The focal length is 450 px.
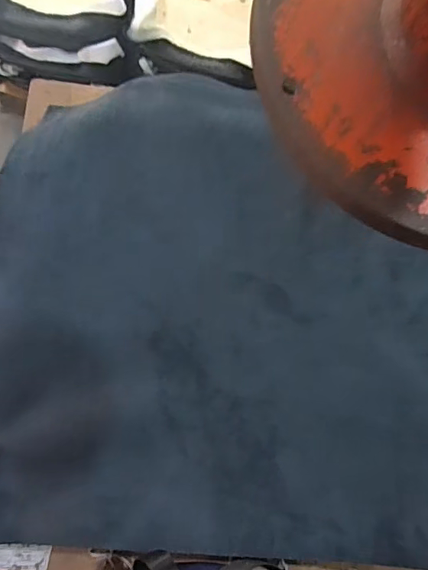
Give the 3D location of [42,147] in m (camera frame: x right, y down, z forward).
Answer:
(-0.209, -0.158, 0.578)

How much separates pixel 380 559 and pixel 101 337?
0.407 meters

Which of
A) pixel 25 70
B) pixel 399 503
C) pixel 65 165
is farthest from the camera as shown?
pixel 25 70

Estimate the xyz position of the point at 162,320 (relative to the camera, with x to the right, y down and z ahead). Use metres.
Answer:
(-0.064, 0.049, 0.549)

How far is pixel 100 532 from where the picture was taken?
1.409 ft

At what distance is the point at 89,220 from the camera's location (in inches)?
22.09

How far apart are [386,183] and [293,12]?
65 mm

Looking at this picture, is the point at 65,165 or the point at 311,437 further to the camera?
the point at 65,165

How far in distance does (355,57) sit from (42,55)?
5.262 feet

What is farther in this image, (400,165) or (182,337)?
(182,337)

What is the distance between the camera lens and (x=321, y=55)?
0.534ft

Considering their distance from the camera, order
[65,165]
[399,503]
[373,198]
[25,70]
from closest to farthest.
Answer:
[373,198]
[399,503]
[65,165]
[25,70]

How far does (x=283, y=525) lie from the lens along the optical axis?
0.463 metres

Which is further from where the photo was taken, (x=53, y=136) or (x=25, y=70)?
(x=25, y=70)

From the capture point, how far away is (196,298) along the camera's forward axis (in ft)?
1.856

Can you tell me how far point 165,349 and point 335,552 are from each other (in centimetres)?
30.3

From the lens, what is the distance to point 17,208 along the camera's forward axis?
544mm

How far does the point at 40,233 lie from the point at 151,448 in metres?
0.284

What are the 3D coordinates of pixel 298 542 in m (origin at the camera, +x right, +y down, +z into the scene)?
(0.095, 0.289, 0.459)

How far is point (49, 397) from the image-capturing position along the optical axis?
485mm

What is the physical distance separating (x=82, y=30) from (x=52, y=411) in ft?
4.489

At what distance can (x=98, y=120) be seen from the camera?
604 mm

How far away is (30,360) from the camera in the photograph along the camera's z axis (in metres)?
0.496
